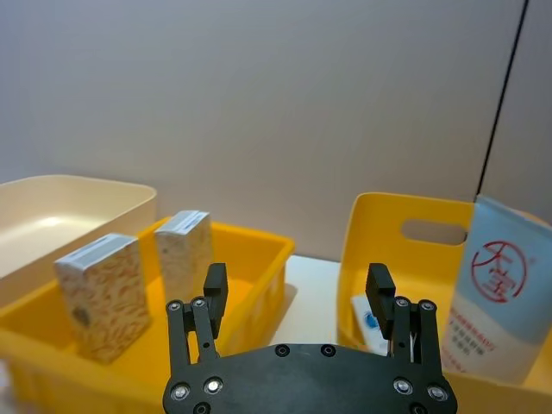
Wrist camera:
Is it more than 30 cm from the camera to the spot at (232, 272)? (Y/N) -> Y
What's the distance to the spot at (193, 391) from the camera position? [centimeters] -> Roughly 10.9 cm.
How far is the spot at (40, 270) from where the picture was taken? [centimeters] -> Somewhere near 32.2 cm.
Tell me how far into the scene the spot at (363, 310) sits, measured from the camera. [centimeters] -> Roughly 34.7 cm from the viewpoint.
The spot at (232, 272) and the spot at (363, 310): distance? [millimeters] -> The distance is about 171 mm.
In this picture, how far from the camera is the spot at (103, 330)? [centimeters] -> It's about 28.6 cm away.
